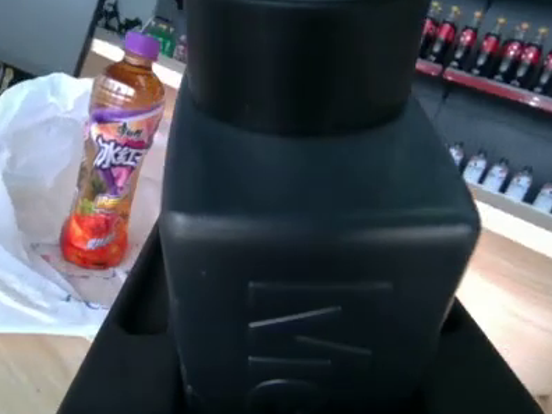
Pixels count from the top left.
**The surface at (148, 259) vs the surface at (375, 377): is the first one nearer the camera?
1. No
2. Yes**
1.

**Tell me how far into the scene the surface at (526, 292) sits, measured from the camera.
1. 49 centimeters
2. 77 centimeters**
1.

**Can you tell how far the surface at (501, 229) is from the camera?
1. 40 centimeters
2. 25 centimeters
3. 63 centimeters**
1.

**whats closer to the camera the surface at (7, 343) or the surface at (549, 158)
1. the surface at (549, 158)
2. the surface at (7, 343)**
2.

**The surface at (110, 335) is how far from the camera?
1. 8 centimeters
2. 14 centimeters
3. 24 centimeters
4. 4 centimeters**
1.

**What is the true 3D distance from the surface at (375, 377) to the surface at (110, 335)?
1. 2 centimeters
2. 4 centimeters
3. 1 centimeter**
2.

